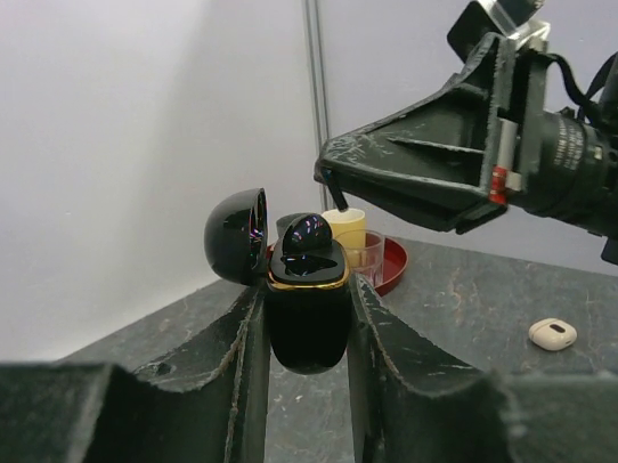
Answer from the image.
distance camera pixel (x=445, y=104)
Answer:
23.7 cm
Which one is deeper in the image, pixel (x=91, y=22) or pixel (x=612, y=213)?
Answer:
pixel (x=91, y=22)
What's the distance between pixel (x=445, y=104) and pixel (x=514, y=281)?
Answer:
57.9 cm
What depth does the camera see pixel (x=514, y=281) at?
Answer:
72.9 cm
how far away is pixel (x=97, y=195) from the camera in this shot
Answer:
70.1 cm
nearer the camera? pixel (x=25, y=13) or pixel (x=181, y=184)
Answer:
pixel (x=25, y=13)
